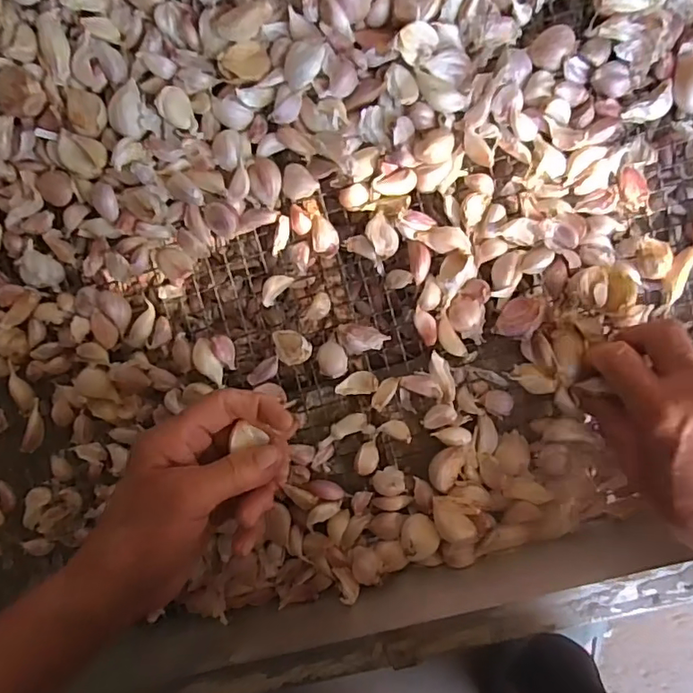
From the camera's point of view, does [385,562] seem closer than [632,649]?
Yes

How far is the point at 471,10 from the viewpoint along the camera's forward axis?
361mm

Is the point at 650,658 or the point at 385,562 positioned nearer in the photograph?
the point at 385,562

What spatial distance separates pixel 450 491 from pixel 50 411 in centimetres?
30.0

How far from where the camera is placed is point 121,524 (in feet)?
0.842

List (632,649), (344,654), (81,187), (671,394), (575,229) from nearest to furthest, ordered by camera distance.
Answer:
(671,394) < (344,654) < (575,229) < (81,187) < (632,649)

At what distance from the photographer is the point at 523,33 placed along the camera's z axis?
0.377m

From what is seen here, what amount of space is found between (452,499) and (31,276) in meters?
0.335

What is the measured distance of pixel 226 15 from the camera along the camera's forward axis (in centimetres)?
36.1

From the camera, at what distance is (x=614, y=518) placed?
1.146 feet

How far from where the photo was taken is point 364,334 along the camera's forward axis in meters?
0.371

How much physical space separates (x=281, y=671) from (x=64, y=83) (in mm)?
415

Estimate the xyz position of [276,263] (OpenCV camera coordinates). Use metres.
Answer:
(-0.056, -0.065, 0.443)

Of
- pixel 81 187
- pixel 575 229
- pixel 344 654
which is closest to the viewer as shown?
pixel 344 654

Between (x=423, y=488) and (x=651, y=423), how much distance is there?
156 millimetres

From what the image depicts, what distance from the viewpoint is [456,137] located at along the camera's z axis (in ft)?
1.220

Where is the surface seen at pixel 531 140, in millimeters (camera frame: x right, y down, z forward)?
(126, -138, 365)

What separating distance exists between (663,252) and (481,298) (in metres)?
0.120

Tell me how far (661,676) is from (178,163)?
57.3 centimetres

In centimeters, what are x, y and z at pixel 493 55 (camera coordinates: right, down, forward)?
(10.1, -19.4, 37.0)

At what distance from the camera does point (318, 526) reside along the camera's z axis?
1.234ft

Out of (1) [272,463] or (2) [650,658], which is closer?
(1) [272,463]

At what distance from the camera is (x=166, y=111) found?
37.4cm
